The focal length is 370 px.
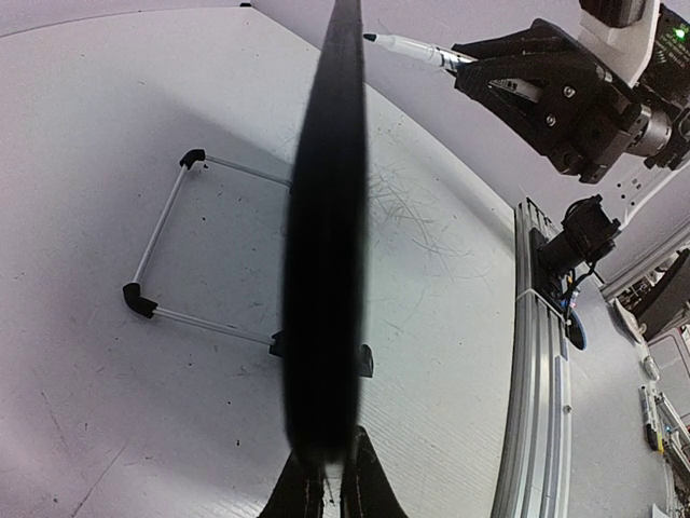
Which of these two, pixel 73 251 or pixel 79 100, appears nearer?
pixel 73 251

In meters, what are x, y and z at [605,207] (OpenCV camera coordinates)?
(0.398, -0.066, 0.439)

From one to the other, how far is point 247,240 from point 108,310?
0.125 m

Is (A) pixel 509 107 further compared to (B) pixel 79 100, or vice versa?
(B) pixel 79 100

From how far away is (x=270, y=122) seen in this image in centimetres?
41.0

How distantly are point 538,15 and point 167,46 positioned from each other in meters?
0.617

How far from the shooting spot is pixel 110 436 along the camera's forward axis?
15.5cm

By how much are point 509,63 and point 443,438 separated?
272 mm

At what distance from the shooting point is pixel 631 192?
0.404 metres

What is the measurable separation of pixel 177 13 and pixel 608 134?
24.72 inches

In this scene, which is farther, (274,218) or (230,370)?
(274,218)

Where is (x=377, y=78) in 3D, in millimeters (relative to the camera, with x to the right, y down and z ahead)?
(82, -340, 661)

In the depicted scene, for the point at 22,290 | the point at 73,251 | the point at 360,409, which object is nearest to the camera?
the point at 22,290

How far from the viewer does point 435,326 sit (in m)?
0.342

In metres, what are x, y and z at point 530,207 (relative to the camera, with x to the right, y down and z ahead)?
(0.402, -0.092, 0.681)

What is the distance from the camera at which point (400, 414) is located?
0.854 feet

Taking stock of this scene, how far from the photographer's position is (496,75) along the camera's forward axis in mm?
160

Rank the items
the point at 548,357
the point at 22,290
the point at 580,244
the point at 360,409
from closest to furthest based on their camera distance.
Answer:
1. the point at 22,290
2. the point at 360,409
3. the point at 548,357
4. the point at 580,244

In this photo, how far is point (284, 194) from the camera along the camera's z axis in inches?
13.57

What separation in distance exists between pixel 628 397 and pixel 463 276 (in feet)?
1.554

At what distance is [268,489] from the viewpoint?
0.597 feet

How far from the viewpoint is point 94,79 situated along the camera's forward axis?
0.302 metres

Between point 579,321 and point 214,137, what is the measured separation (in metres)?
0.622
